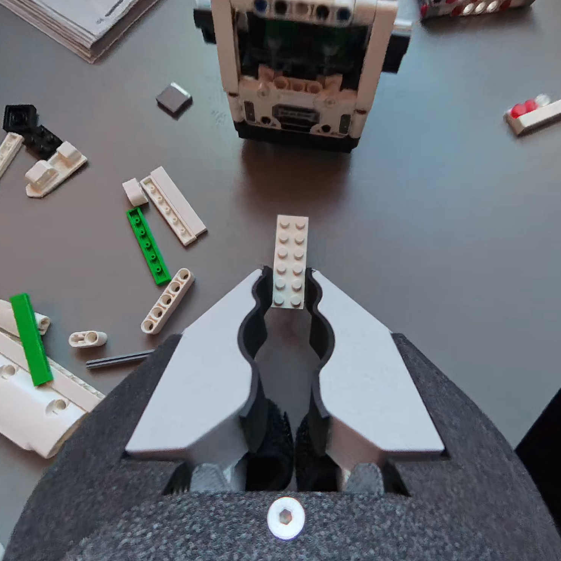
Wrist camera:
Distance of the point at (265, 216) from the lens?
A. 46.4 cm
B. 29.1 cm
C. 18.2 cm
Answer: C.
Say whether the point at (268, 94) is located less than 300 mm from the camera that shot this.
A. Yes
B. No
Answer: A.
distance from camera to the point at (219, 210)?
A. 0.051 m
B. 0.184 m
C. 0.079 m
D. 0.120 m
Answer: B.
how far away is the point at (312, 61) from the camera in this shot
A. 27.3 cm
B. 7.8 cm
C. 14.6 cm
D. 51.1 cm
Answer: C.
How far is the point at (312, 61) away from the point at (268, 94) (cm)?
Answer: 2.4 cm
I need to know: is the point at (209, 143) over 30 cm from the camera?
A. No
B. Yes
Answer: A.
